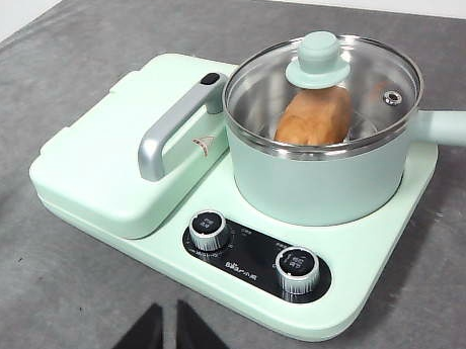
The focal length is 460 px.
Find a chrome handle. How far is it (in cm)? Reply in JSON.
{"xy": [172, 131], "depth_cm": 42.2}
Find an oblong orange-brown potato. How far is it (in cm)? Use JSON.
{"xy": [314, 116], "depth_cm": 37.1}
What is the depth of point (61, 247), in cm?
51.9
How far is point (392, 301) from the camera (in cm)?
39.5
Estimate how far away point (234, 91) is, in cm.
40.8
